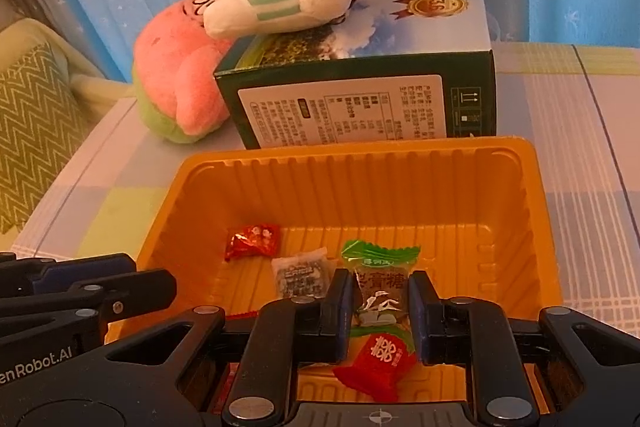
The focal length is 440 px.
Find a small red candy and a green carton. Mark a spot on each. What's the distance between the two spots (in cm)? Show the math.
Small red candy: pixel (252, 241), depth ≈ 33.4 cm
Green carton: pixel (364, 99), depth ≈ 30.8 cm
Offset in the image plane ≈ 13.8 cm
Depth offset = 33.4 − 30.8 = 2.6 cm
Distance = √(offset in the image plane² + depth offset²) = √(13.8² + 2.6²) = 14.0 cm
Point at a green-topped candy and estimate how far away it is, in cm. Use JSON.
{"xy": [381, 281], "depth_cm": 13.4}
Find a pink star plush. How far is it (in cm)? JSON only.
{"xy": [176, 81], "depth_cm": 38.9}
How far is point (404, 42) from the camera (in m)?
0.288
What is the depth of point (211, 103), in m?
0.377
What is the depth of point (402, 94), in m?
0.301
